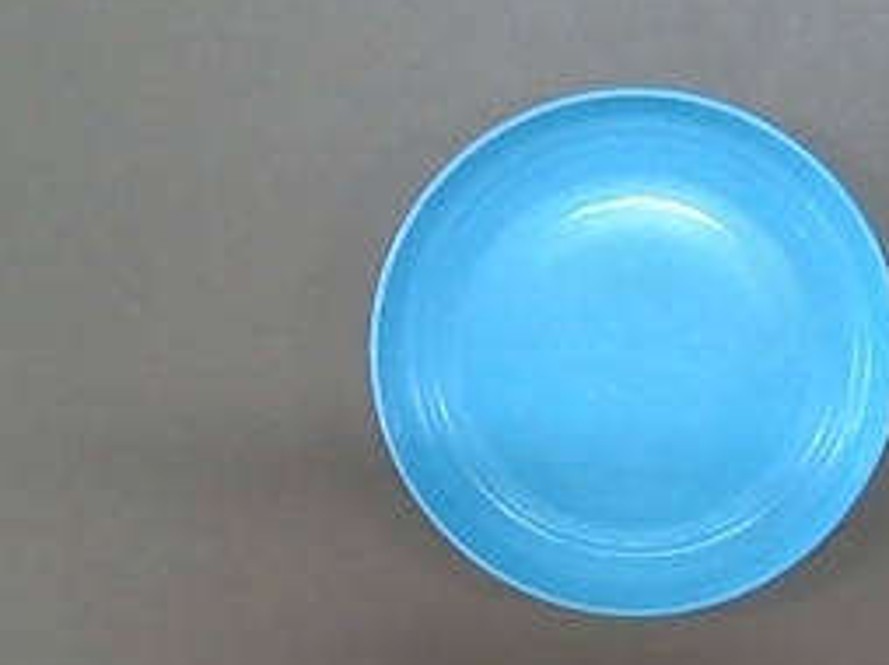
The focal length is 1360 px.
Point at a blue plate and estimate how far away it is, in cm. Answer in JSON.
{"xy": [638, 306], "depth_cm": 51.7}
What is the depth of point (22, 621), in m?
0.56
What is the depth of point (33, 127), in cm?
51.3
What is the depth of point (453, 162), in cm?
48.9
